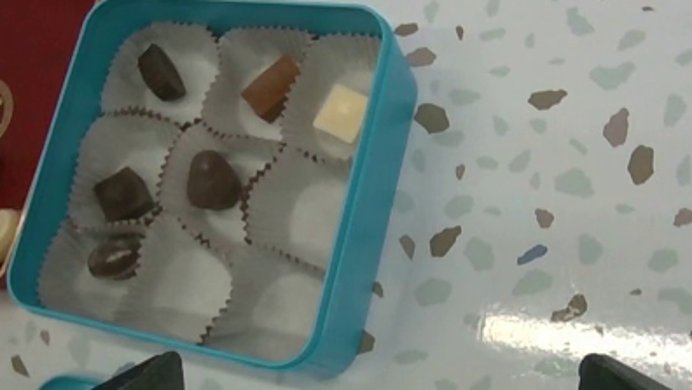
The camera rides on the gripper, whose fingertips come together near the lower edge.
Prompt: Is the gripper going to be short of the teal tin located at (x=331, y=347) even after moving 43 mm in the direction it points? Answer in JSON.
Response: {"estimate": true}

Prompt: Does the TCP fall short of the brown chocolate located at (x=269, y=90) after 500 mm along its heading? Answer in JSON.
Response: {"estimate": false}

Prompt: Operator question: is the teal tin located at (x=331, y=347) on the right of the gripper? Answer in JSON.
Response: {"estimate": false}

